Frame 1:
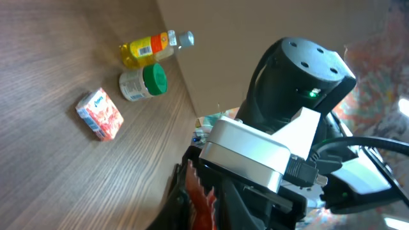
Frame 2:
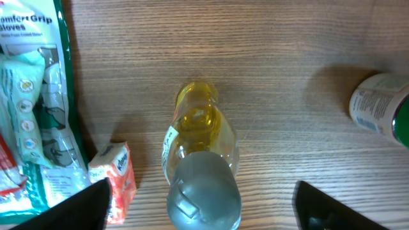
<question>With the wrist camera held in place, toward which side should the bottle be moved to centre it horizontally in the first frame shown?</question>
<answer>right</answer>
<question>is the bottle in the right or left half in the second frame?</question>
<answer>right</answer>
